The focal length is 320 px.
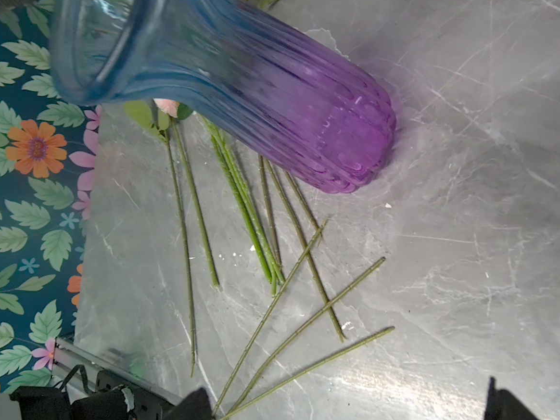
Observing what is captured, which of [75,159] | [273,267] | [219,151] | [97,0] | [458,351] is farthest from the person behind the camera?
[75,159]

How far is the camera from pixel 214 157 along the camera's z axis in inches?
18.74

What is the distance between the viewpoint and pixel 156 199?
0.57 m

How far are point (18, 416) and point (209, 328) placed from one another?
0.712ft

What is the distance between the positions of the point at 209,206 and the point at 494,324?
36.9 centimetres

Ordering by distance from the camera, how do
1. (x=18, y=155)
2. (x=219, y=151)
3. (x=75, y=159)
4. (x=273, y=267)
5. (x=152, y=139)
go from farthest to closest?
(x=75, y=159)
(x=18, y=155)
(x=152, y=139)
(x=219, y=151)
(x=273, y=267)

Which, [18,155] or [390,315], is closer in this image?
[390,315]

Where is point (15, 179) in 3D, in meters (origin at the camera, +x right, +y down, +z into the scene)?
(-0.489, -0.052, 0.740)

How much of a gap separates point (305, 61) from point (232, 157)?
0.775 feet

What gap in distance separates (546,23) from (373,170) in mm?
167

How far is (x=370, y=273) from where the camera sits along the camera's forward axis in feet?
0.94

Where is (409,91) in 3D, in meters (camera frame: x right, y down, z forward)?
(0.120, -0.102, 0.283)

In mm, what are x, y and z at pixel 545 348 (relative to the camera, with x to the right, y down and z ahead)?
(181, 89, 186)

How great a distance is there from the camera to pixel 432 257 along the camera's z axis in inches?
9.78

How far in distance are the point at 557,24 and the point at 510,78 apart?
0.148ft

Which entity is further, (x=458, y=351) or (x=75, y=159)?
(x=75, y=159)

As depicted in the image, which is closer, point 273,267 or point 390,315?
point 390,315

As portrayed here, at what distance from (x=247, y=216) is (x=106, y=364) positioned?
0.40 meters

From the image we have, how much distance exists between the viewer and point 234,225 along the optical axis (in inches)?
16.87

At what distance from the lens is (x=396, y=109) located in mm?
290

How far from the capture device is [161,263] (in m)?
0.54

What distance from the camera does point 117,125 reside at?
0.70m

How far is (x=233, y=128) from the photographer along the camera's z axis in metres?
0.23
